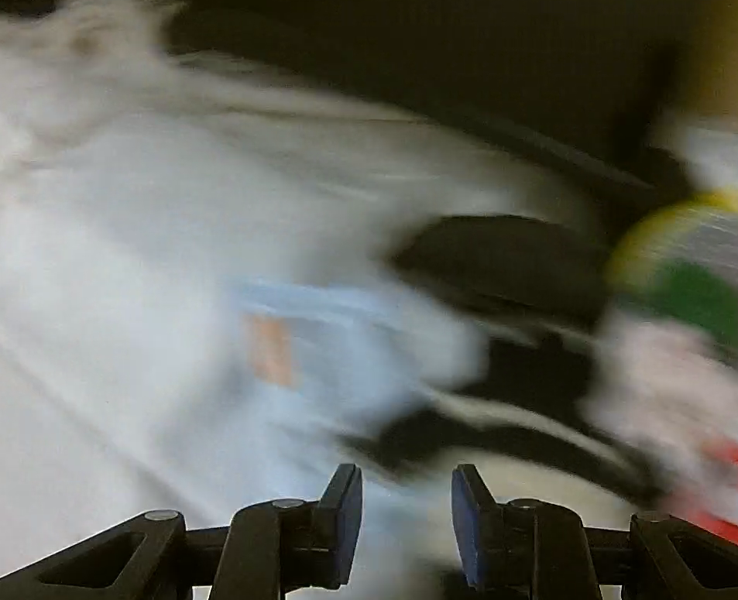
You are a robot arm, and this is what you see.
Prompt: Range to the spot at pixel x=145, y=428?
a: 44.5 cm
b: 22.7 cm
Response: b

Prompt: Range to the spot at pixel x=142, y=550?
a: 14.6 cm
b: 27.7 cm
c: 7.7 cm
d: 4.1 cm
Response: c

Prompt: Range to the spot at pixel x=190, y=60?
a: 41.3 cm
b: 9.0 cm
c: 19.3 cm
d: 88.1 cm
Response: a

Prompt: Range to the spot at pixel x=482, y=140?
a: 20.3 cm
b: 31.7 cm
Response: b

